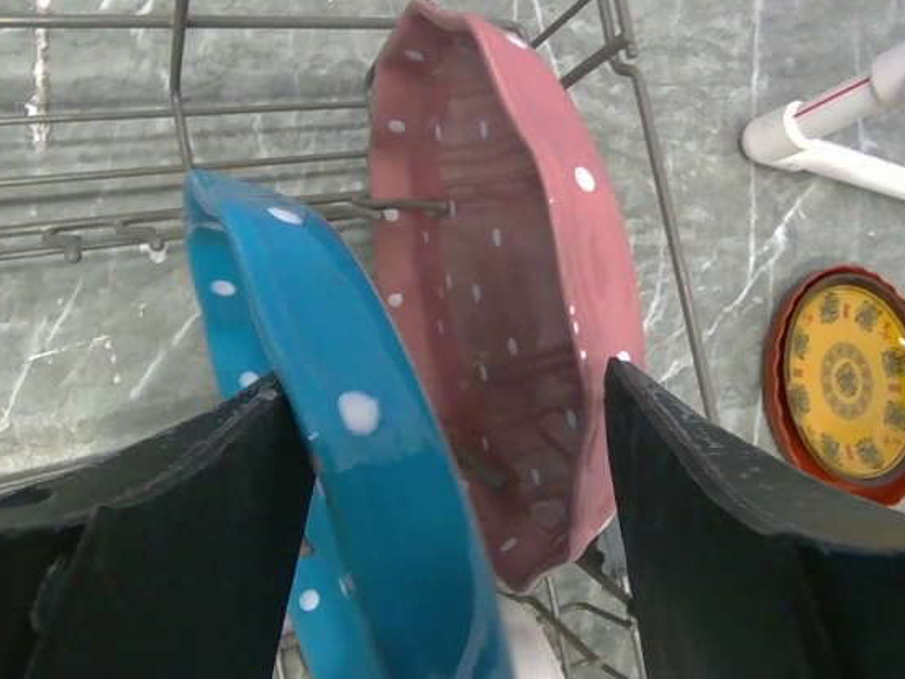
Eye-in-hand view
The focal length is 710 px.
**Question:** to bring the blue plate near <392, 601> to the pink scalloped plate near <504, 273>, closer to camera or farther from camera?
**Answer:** Farther.

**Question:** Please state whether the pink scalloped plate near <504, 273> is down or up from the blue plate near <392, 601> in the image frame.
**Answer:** Up.

